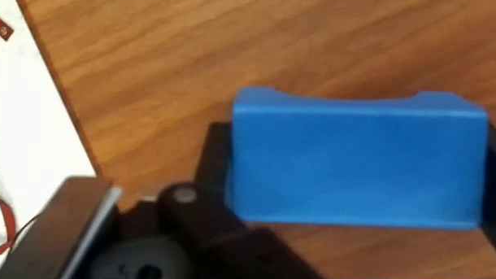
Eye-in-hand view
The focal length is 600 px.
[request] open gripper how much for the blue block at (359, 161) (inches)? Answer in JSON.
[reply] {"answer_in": 1.2}
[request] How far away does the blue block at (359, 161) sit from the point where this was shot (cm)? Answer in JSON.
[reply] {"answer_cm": 14.6}
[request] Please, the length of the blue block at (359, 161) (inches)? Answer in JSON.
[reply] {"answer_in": 2.5}
